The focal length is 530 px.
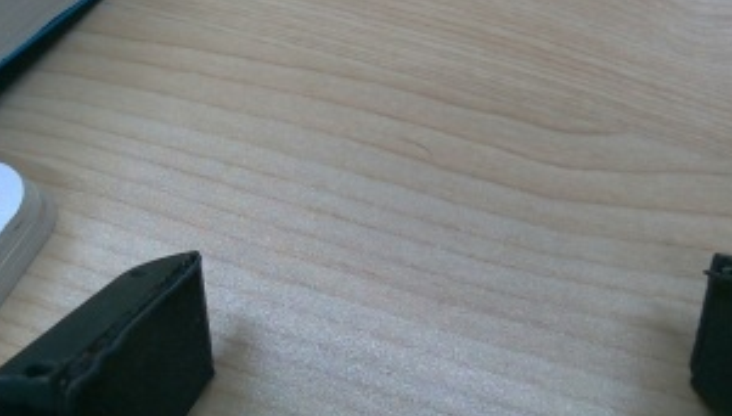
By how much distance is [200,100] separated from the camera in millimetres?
133

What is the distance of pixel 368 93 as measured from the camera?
0.131 metres

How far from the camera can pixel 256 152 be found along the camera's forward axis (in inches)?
4.88

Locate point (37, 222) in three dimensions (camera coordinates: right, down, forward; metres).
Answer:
(-0.067, 0.003, 0.112)

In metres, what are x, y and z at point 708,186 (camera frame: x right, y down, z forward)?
(0.076, -0.005, 0.111)

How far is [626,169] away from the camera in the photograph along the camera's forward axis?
0.377ft

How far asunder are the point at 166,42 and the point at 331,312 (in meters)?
0.088

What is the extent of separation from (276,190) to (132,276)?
47mm

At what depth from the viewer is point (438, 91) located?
0.425 ft

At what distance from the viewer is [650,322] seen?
3.83 inches

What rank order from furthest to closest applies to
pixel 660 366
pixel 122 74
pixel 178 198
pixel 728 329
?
1. pixel 122 74
2. pixel 178 198
3. pixel 660 366
4. pixel 728 329

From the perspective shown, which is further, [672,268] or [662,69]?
[662,69]

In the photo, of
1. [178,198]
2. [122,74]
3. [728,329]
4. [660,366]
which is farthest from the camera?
[122,74]

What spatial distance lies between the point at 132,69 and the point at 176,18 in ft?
0.065

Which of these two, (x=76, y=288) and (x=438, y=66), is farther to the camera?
(x=438, y=66)

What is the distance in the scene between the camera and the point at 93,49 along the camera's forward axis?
0.472 feet

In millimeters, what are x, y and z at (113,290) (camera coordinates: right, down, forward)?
(-33, 11, 71)

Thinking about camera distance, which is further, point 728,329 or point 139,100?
point 139,100

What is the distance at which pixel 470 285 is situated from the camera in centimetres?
10.4

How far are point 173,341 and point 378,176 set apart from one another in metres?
0.059

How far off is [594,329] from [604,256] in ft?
0.053

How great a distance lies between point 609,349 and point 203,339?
7.2 cm

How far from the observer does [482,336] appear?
98 millimetres
